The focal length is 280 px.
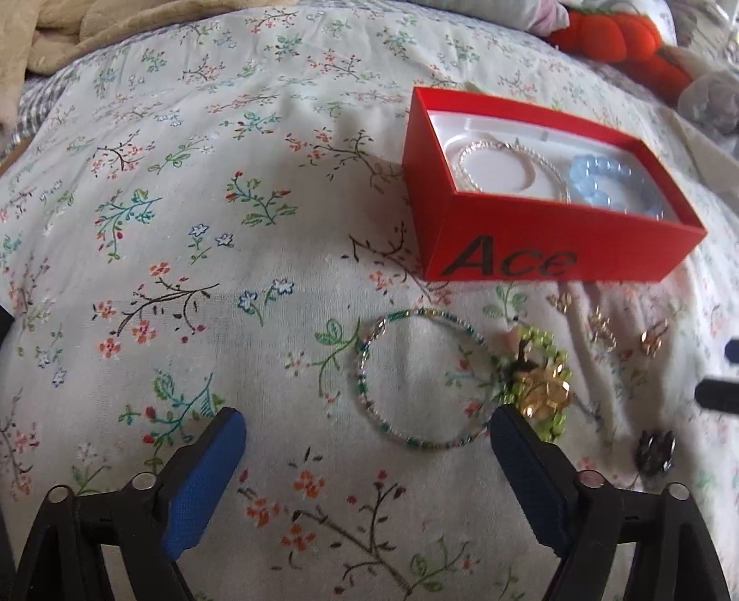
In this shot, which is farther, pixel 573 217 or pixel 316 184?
pixel 316 184

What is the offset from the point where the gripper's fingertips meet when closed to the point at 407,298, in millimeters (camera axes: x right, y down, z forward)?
(16, -40, 19)

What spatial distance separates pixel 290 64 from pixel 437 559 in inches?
17.03

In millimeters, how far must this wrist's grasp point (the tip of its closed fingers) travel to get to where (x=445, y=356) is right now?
36

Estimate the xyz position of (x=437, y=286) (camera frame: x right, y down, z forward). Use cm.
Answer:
(3.2, -1.2, 15.9)

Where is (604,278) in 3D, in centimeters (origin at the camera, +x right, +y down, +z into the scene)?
(13.9, -1.9, 16.7)

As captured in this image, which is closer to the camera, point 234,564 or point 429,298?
point 234,564

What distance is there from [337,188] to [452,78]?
26.4 centimetres

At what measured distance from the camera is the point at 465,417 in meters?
0.13

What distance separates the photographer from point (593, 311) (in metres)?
0.16

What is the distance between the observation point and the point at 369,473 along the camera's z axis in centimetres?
11.1

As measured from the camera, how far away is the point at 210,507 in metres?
0.08

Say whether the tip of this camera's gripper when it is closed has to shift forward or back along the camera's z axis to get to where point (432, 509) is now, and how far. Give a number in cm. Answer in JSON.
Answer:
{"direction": "back", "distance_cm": 2.5}

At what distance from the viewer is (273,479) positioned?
104 millimetres

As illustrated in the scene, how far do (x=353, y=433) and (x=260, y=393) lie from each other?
37mm

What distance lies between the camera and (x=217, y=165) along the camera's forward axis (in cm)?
17.9

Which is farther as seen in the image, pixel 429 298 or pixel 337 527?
pixel 429 298

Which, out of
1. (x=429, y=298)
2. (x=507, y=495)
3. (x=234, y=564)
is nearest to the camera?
(x=234, y=564)

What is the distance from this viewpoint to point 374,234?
164mm

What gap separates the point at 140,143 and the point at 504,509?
0.31 metres

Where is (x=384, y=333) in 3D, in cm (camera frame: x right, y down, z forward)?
(0.5, 0.9, 14.0)

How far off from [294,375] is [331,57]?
359mm

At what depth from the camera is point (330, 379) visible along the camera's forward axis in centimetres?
12.7

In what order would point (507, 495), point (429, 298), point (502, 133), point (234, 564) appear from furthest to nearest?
point (502, 133)
point (429, 298)
point (507, 495)
point (234, 564)

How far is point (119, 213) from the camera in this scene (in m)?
0.15

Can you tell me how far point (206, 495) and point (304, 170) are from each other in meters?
0.17

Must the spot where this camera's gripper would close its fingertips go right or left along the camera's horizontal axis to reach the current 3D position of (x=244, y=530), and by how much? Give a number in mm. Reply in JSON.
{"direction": "left", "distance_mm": 42}
